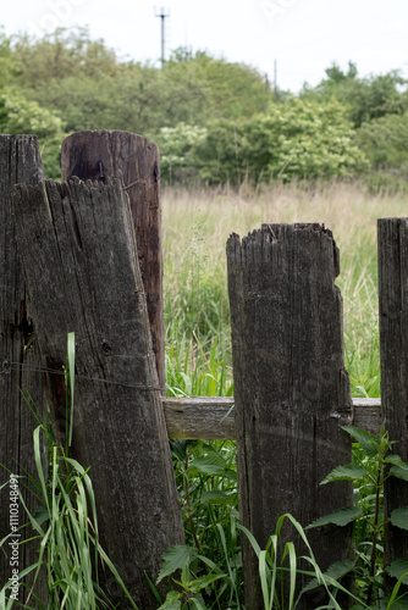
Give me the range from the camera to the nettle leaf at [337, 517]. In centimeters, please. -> Approx. 100.6 centimetres.
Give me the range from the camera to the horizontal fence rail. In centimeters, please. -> Approx. 106.5 centimetres.
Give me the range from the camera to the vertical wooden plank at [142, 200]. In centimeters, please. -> Approx. 111.5 centimetres.
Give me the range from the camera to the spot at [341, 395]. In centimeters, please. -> Approx. 101.4 centimetres.
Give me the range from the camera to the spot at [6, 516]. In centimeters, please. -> Approx. 110.3 centimetres.
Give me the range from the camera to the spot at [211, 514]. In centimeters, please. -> Approx. 116.6 centimetres.
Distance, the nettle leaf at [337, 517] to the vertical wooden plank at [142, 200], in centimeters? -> Approx. 50.3 centimetres.
